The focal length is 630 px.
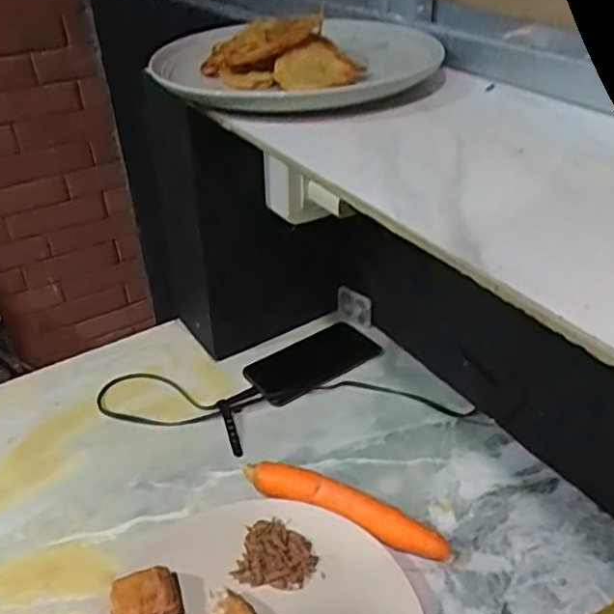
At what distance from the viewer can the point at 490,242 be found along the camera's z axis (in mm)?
342

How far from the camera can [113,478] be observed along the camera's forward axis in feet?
2.010

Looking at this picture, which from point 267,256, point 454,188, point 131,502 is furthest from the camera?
point 267,256

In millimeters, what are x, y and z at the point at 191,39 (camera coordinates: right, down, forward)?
(-114, -266, 622)

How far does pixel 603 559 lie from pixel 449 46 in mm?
466

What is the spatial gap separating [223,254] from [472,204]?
418 millimetres

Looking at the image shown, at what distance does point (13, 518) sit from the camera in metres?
0.574

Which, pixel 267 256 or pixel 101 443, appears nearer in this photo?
pixel 101 443

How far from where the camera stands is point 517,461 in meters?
0.612

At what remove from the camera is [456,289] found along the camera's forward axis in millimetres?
603

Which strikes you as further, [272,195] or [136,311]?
[136,311]

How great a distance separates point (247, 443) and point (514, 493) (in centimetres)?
26.3

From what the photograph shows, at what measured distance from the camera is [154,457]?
63.4 centimetres

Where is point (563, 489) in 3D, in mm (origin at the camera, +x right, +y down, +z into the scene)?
(237, 169, 584)

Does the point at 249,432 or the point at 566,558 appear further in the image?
the point at 249,432

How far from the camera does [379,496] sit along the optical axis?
0.587 m

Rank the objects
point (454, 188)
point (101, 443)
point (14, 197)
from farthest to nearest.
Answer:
1. point (14, 197)
2. point (101, 443)
3. point (454, 188)

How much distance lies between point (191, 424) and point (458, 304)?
0.304 meters

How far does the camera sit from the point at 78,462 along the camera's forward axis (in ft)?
2.080

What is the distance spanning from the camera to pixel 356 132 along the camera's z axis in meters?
0.478

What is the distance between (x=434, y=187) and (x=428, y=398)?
35.0 cm

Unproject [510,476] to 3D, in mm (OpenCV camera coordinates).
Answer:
(193, 161, 601)

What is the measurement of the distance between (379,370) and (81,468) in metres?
0.336
